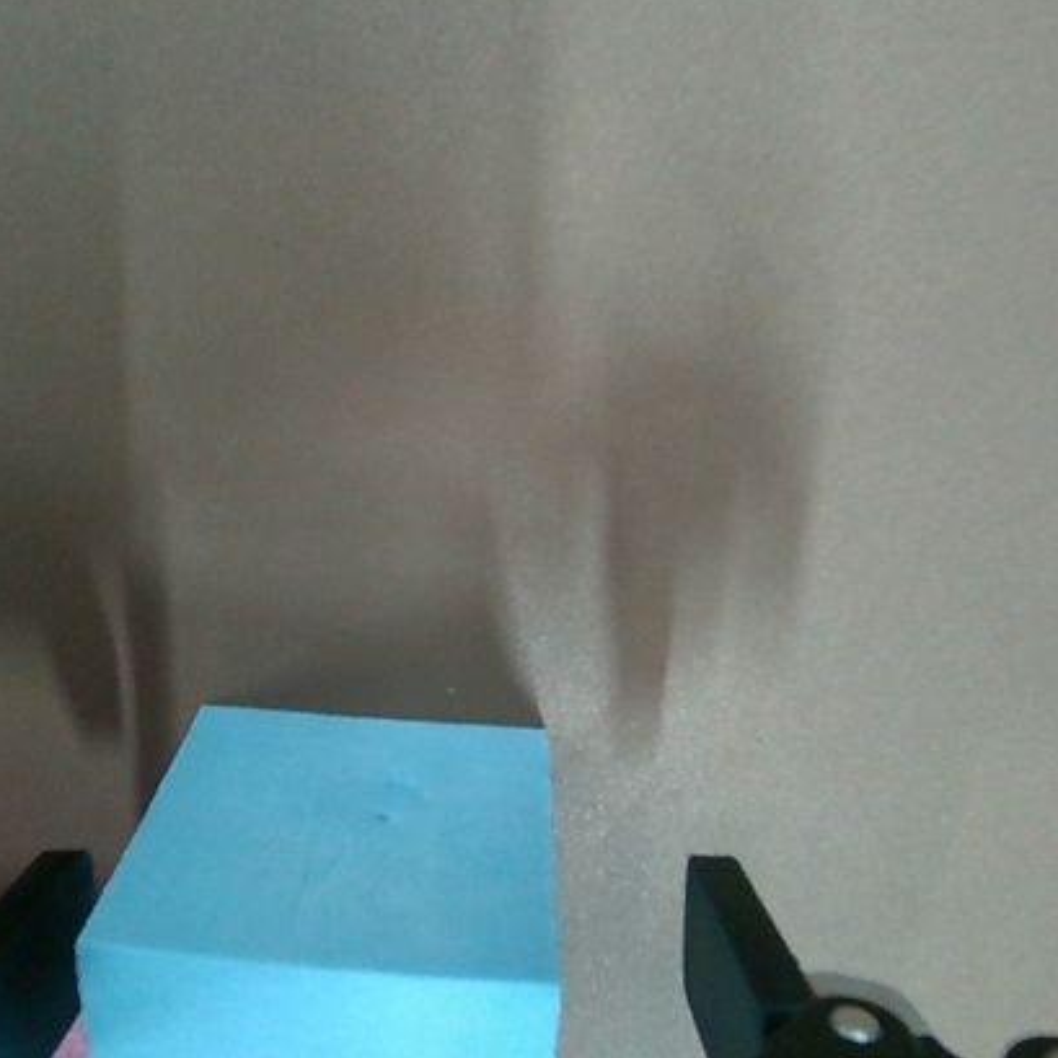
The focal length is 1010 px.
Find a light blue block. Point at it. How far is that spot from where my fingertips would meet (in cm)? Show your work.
Where the fingertips would meet: pixel (390, 912), depth ≈ 16.4 cm
Light blue block: pixel (322, 942), depth ≈ 12.1 cm
Ahead = object depth - fingertip depth = 12.1 - 16.4 = -4.3 cm
Right of the fingertips ≈ -0.5 cm
Down from the fingertips ≈ -1.3 cm
Distance = √(ahead² + right² + down²) = √((-4.3)² + (-0.5)² + (-1.3)²) = 4.5 cm
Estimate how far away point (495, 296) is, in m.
0.149
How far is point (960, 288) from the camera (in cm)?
14.6
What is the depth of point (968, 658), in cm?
16.6
